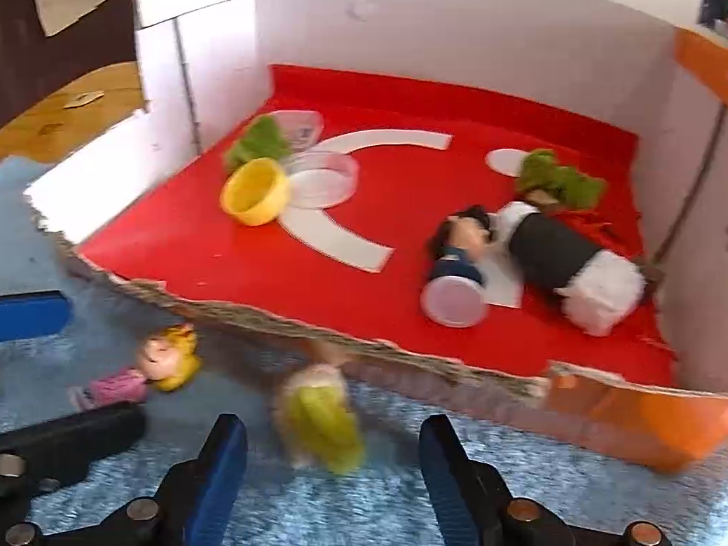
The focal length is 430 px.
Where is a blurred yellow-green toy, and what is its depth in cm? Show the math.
Pixel: (321, 415)
Endpoints: (301, 370), (333, 474)
Span in pixels = √((333 - 301)² + (474 - 370)²) = 109 px
Physical span ≈ 3.0 cm
Depth = focal length · physical span / span in pixels = 430 · 3.0 / 109 = 11.8 cm
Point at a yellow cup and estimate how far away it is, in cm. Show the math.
Pixel: (257, 192)
Endpoints: (232, 217), (283, 166)
Span in pixels = √((283 - 232)² + (217 - 166)²) = 72 px
Physical span ≈ 3.2 cm
Depth = focal length · physical span / span in pixels = 430 · 3.2 / 72 = 19.1 cm
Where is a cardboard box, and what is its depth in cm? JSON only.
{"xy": [649, 422], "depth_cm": 8.3}
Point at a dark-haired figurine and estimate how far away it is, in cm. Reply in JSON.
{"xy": [457, 260], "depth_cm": 14.2}
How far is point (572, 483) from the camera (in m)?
0.11
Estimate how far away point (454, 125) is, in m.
0.25
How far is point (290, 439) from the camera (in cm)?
11.8
